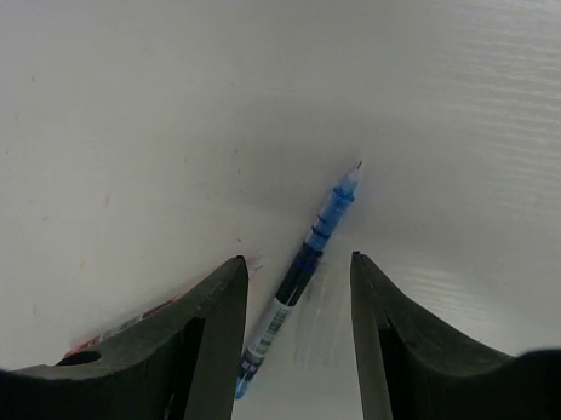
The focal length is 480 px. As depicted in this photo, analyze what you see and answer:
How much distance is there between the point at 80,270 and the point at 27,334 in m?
0.06

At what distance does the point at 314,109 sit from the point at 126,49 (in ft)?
0.27

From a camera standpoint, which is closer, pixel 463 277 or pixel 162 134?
pixel 463 277

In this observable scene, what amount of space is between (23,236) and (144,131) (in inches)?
3.55

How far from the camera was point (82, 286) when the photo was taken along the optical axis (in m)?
0.24

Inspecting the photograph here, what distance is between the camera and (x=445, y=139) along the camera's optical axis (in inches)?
6.53

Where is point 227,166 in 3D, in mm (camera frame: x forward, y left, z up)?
(196, 21, 18)

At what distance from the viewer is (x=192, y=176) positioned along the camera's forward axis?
0.20 metres

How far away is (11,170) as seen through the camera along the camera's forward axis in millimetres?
232

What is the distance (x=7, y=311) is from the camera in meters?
0.26

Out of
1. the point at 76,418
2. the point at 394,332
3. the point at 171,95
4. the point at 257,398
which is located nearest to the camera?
the point at 76,418

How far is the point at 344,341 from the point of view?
0.657 ft

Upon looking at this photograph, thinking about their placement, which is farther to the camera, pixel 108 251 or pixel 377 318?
pixel 108 251

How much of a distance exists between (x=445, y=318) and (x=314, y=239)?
60 mm

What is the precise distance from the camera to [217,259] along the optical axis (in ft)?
0.69

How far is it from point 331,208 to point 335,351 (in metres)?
0.06

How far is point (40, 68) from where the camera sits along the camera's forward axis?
212mm

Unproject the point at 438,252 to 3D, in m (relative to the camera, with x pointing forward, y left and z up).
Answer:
(0.177, -0.060, -0.016)

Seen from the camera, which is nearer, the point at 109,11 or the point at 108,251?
the point at 109,11

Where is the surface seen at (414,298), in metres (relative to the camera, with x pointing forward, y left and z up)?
(0.185, -0.053, -0.035)

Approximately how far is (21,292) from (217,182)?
0.425 ft

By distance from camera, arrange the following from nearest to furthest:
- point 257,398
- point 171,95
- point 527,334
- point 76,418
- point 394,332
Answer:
point 76,418
point 394,332
point 527,334
point 171,95
point 257,398

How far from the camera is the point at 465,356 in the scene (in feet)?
0.23
